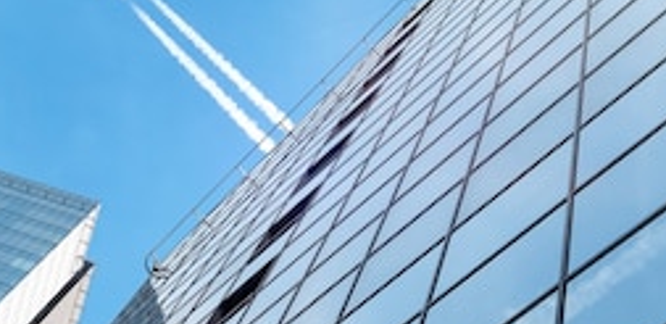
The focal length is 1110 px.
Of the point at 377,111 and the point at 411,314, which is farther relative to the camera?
the point at 377,111

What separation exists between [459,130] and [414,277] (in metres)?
5.49

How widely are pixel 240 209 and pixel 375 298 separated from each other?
81.1 feet

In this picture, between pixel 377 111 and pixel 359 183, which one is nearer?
pixel 359 183

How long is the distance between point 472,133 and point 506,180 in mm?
3952

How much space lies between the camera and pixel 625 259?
9.83 meters

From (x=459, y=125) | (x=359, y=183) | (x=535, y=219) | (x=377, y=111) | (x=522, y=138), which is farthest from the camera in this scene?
(x=377, y=111)

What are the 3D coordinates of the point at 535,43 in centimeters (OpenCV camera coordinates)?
(361, -211, 2000)

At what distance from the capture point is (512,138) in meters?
16.4

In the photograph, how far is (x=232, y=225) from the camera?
3790cm

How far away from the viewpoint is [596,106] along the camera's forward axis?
14.1 meters

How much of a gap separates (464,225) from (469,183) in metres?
1.52

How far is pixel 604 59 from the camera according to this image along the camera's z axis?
15446mm

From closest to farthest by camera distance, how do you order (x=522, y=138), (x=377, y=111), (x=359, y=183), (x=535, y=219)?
(x=535, y=219), (x=522, y=138), (x=359, y=183), (x=377, y=111)

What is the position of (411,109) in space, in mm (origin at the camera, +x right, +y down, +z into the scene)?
(1831, -1220, 25979)

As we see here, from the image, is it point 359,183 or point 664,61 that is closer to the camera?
point 664,61

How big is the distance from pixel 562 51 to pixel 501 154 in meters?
2.69

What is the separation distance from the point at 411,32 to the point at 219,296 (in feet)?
57.2

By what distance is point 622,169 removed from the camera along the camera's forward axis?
1161 cm

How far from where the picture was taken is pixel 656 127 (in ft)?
38.6

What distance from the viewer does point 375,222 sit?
19362 mm

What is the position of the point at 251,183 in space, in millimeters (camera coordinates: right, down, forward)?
(-3329, 867, 45078)

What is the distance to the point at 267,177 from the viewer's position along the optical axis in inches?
1626
